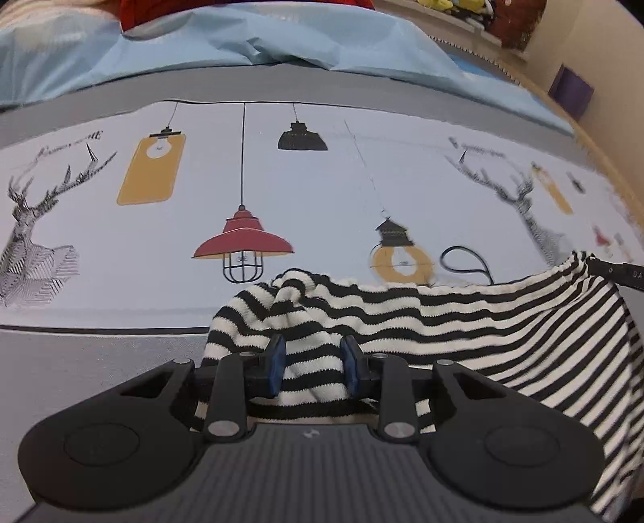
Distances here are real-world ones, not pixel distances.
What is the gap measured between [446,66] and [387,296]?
62.0 cm

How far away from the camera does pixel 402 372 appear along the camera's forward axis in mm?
89

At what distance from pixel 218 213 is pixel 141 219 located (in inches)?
2.79

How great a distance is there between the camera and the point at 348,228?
0.26 m

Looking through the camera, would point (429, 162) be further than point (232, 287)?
Yes

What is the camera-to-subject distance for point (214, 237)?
23.0 centimetres

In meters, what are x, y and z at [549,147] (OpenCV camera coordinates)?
(0.562, -0.291, 0.505)

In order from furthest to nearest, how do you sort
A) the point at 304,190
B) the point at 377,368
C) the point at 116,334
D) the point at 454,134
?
the point at 454,134 > the point at 304,190 > the point at 116,334 > the point at 377,368

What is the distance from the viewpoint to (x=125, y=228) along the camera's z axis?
0.723ft

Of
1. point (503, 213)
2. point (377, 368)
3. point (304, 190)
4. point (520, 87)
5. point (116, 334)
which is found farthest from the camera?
point (520, 87)

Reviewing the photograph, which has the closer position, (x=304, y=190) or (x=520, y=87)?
(x=304, y=190)

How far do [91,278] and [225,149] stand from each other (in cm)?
18.9

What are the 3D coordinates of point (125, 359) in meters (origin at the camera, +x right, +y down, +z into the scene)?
(-0.127, 0.060, 0.167)

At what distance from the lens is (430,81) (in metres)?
0.49

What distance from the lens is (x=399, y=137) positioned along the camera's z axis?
0.36 m

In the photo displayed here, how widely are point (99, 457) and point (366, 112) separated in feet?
1.48

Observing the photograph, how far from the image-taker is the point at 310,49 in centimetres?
44.4

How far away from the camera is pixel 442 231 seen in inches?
10.83

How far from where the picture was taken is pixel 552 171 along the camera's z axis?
43.3cm

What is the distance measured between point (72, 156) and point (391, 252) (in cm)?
38.6

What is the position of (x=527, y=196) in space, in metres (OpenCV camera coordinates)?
(0.314, -0.108, 0.350)

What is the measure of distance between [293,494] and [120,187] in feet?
0.99
